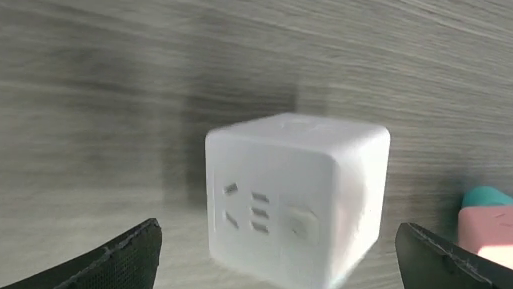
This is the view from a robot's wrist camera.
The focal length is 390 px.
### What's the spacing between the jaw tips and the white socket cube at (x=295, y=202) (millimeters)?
Straight-line range from the fingertips to the white socket cube at (x=295, y=202): 17 mm.

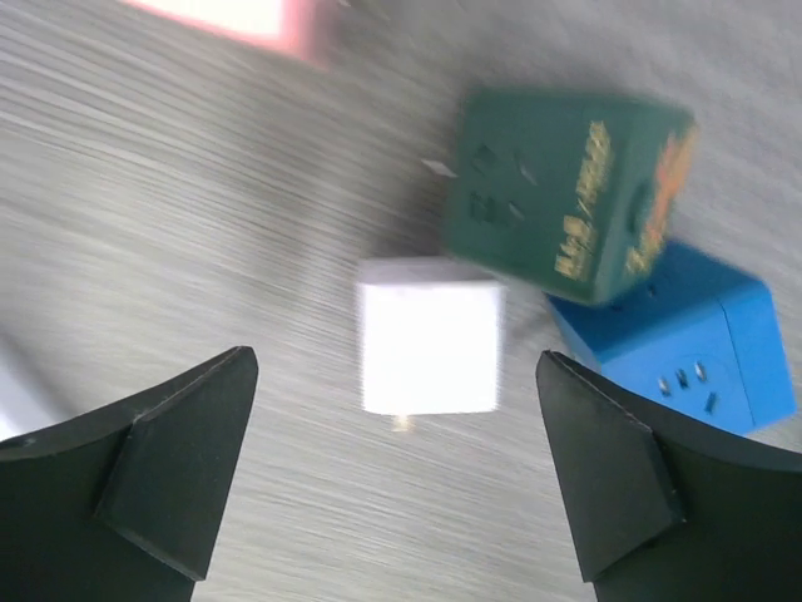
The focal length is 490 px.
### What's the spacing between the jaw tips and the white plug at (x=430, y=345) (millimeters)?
Straight-line range from the fingertips to the white plug at (x=430, y=345): 46 mm.

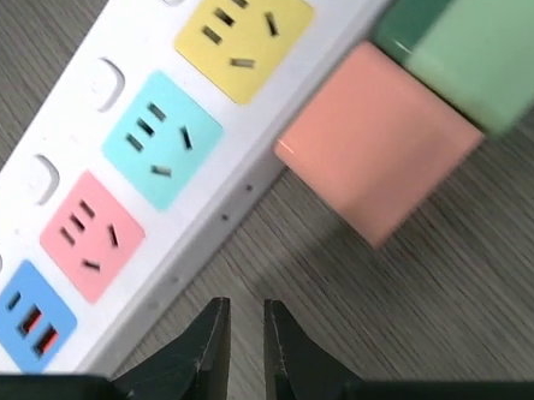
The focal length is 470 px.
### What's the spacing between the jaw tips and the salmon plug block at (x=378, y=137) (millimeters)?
Straight-line range from the fingertips to the salmon plug block at (x=378, y=137): 66 mm.

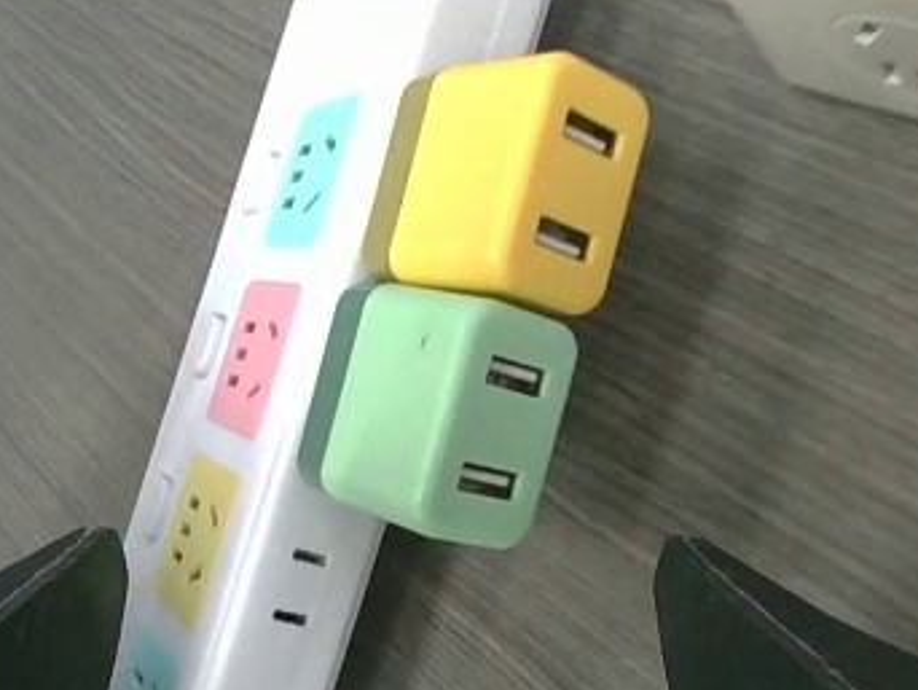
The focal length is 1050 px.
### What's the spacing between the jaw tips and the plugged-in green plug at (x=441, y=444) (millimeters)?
Straight-line range from the fingertips to the plugged-in green plug at (x=441, y=444): 29 mm.

